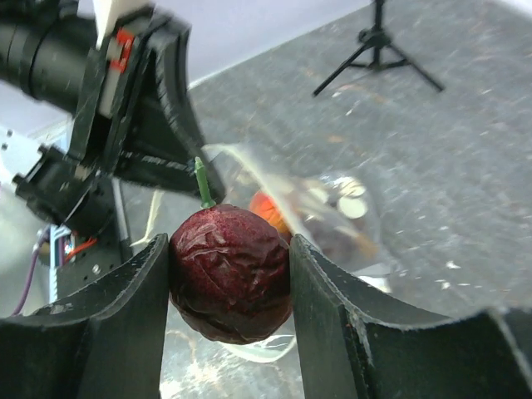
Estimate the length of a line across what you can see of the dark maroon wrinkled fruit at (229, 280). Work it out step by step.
Physical span ~ 5.3 cm
Edges: (227, 204), (232, 344)
Apparent span = sqrt((232 - 227)**2 + (344 - 204)**2) = 140 px
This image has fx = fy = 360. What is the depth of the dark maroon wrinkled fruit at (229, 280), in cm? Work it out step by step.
Distance from the camera = focal length * physical span / apparent span = 360 * 5.3 / 140 = 13.6 cm
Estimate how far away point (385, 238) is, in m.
0.424
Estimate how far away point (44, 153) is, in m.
0.435
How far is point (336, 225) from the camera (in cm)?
34.9
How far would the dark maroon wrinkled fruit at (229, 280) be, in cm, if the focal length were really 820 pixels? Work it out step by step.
Distance from the camera = focal length * physical span / apparent span = 820 * 5.3 / 140 = 31.0 cm
